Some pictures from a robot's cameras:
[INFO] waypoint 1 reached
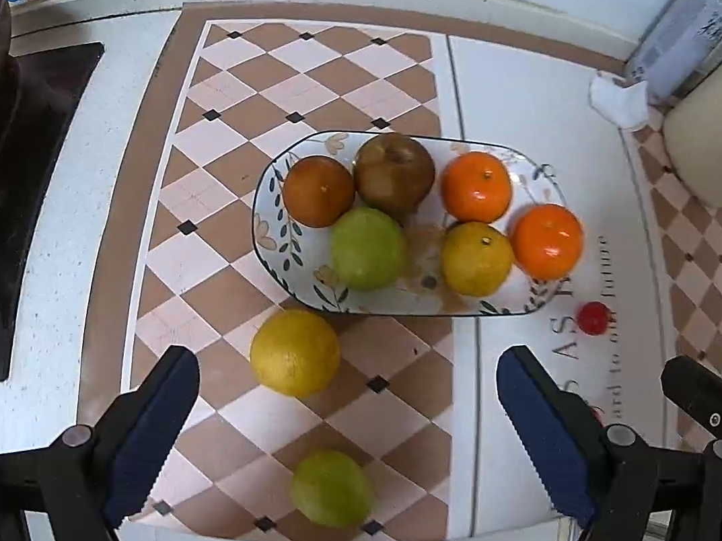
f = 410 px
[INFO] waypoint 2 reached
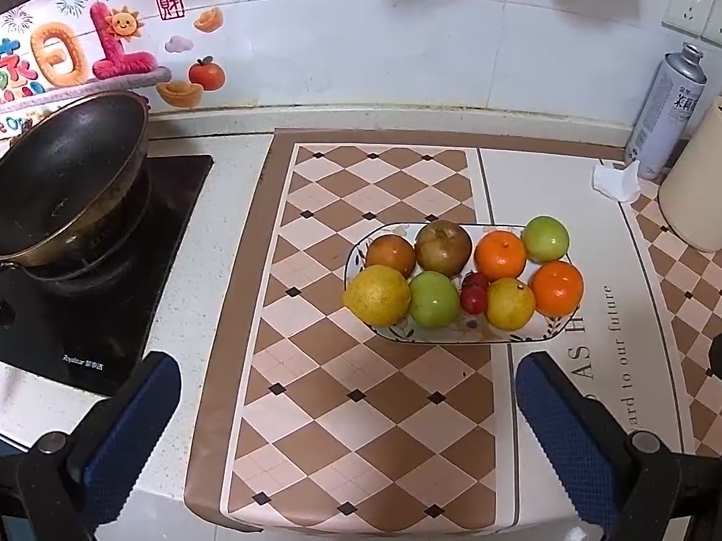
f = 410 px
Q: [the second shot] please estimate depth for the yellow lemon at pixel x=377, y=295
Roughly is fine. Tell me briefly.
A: Approximately 39 centimeters.
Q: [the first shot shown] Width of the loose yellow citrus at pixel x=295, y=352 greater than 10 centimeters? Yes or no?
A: no
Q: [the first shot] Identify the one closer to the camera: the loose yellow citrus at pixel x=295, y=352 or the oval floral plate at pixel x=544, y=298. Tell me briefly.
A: The loose yellow citrus.
